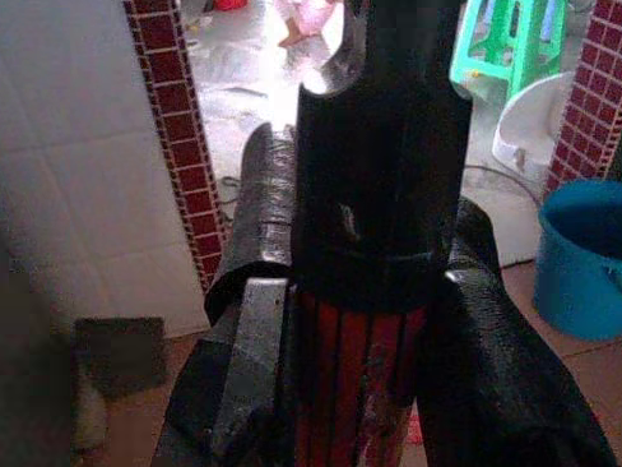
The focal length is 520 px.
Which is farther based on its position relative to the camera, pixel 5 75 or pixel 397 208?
pixel 5 75

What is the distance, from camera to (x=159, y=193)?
891 mm

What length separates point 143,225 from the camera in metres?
0.924

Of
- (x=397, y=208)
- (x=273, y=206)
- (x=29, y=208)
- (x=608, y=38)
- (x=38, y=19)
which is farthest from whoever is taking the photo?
(x=608, y=38)

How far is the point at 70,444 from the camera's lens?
853 millimetres

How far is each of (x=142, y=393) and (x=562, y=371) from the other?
104.7cm

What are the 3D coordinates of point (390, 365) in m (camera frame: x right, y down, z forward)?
(0.012, 0.019, 0.076)

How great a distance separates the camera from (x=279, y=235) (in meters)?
0.083

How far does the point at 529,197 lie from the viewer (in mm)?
1408

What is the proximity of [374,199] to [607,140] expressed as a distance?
1.249m

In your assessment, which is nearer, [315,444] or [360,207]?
[360,207]

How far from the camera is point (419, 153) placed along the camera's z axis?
0.198 ft

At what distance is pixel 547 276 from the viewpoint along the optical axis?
3.321 ft

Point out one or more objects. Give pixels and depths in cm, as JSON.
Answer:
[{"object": "red handle", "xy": [353, 411], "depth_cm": 8.2}]

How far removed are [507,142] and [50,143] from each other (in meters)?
1.223

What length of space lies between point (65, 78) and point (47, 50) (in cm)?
4.3

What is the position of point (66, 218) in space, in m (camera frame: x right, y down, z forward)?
(-0.412, -0.025, 0.885)

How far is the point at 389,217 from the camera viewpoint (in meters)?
0.063
